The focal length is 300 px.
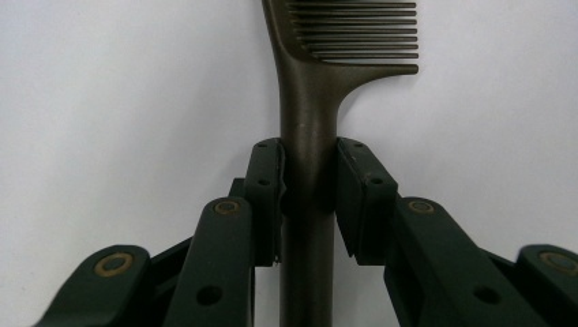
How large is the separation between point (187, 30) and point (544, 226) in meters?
0.150

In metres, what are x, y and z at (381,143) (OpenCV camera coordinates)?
(0.033, -0.007, 0.108)

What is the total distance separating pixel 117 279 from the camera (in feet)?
0.173

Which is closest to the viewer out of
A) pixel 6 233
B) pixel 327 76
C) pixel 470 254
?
pixel 470 254

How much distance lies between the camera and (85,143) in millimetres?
117

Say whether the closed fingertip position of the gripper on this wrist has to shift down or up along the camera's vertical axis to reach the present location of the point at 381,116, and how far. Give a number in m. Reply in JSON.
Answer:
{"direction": "up", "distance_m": 0.019}

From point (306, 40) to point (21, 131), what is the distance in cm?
11.9

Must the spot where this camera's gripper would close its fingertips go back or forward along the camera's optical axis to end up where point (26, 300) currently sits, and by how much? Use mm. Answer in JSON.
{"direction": "forward", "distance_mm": 19}

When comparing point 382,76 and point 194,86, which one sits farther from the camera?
point 194,86

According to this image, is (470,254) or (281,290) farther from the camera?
(281,290)

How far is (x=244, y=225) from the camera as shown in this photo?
6.5cm

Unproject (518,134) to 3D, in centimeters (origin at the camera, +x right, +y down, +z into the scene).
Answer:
(8.1, -1.1, 10.4)

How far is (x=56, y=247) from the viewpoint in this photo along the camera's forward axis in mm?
125

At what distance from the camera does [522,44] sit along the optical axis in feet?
0.324

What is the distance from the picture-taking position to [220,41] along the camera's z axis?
10.6 centimetres

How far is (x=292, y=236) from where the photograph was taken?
3.62 inches

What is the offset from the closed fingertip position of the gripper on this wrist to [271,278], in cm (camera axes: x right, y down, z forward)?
(-1.7, 4.5, 0.9)

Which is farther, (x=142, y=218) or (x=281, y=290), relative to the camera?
(x=142, y=218)

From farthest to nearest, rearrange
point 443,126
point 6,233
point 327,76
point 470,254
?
point 6,233 > point 443,126 > point 327,76 > point 470,254

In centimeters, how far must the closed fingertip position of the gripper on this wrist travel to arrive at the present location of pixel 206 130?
4.4

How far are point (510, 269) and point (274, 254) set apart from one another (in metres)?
0.053

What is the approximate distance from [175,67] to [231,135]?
0.032 metres

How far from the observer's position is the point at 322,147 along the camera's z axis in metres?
0.087

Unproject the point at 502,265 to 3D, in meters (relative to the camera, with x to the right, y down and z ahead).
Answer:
(0.046, 0.022, 0.063)

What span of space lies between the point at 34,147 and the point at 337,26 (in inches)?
4.95

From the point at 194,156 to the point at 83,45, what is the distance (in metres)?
0.058

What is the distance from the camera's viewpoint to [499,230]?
110 millimetres
